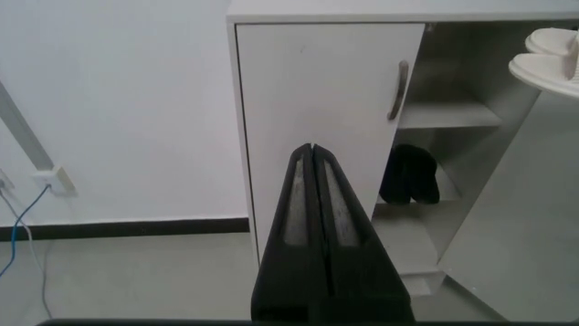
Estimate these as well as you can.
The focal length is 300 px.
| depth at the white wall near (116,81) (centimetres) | 70 |
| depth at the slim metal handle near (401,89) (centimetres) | 44 |
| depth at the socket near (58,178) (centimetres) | 84 |
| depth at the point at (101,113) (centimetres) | 74 |
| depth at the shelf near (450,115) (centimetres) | 60 |
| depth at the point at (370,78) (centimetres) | 43 |
